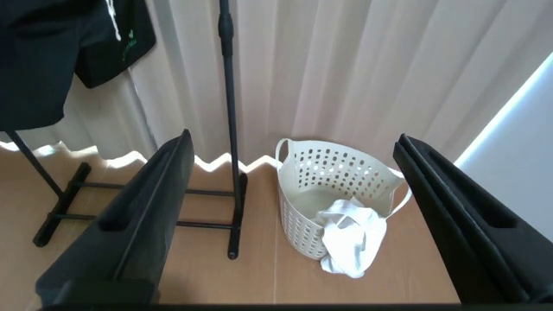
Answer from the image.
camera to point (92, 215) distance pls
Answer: about 116.4 centimetres
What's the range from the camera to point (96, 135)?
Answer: about 123.2 centimetres
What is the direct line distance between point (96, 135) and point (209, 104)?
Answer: about 54.8 centimetres
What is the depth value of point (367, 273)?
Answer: about 108.9 centimetres
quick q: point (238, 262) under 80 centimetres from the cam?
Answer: nope
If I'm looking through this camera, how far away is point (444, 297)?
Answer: about 104.9 centimetres
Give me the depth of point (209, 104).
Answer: about 114.4 centimetres
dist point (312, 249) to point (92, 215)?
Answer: about 92.3 centimetres
